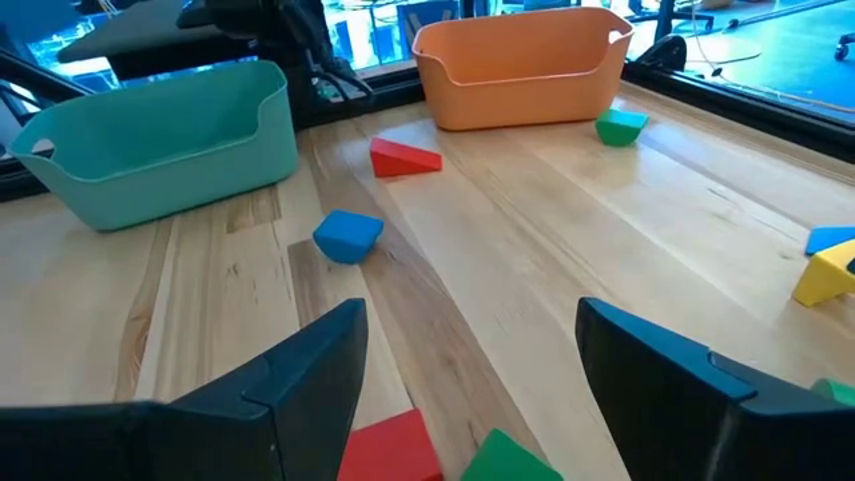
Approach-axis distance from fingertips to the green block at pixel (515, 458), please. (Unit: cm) 2.2cm.
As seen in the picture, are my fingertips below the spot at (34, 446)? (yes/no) No.
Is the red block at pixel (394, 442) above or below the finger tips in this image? Below.
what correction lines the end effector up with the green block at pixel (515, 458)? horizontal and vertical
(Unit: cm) 1.8cm to the right, then 7.2cm down.
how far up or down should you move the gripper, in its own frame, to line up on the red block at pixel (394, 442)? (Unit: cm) 7.8cm down.
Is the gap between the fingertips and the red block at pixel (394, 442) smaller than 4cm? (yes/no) No.
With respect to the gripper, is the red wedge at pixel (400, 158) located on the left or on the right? Left.
